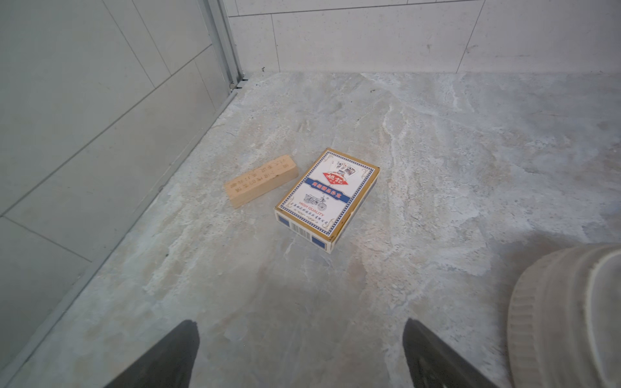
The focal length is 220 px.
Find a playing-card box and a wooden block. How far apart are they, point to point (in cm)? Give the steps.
Playing-card box: at (327, 198), depth: about 18.6 cm
Wooden block: at (260, 184), depth: about 21.1 cm
Gap in the image plane: about 6.3 cm
Depth gap = 21.1 - 18.6 = 2.5 cm
Straight-line distance = sqrt(gap in the image plane^2 + depth gap^2) = sqrt(6.3^2 + 2.5^2) = 6.8 cm
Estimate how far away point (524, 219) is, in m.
0.172
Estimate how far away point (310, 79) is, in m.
0.357
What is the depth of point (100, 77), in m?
0.221
